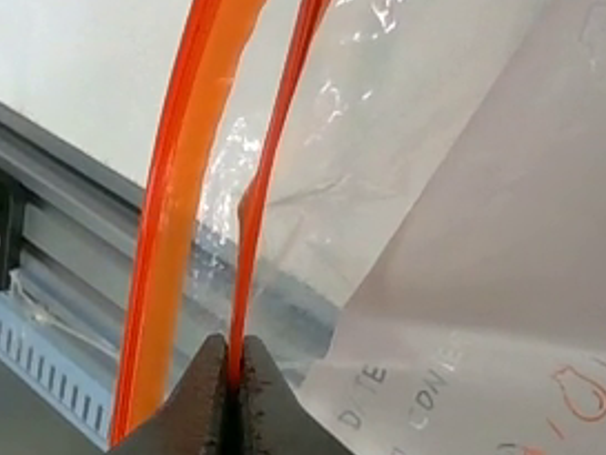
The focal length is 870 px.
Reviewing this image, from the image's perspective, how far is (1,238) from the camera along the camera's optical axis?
50.8cm

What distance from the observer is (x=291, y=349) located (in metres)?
0.36

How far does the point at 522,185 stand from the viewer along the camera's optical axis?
29.8 cm

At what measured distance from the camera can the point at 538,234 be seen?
0.976ft

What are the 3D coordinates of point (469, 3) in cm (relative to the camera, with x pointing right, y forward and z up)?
(5.8, 30.2, 7.7)

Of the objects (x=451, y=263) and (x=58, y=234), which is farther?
(x=58, y=234)

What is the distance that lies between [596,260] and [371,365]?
0.09m

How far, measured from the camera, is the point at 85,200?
1.521 feet

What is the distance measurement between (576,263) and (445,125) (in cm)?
6.7

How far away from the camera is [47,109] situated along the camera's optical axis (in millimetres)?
480

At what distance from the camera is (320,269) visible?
1.146ft

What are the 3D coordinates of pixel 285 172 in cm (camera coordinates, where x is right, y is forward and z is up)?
(-0.6, 35.2, 2.3)

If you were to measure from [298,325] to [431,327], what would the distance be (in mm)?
60

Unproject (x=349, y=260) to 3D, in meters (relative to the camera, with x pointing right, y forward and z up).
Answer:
(0.020, 0.342, -0.014)

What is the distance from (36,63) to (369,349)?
0.27 metres

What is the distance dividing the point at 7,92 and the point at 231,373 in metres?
0.41

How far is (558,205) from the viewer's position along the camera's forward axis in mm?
292

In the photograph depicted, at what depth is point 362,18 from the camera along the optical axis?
320mm

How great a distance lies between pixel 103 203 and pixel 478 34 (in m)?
0.24
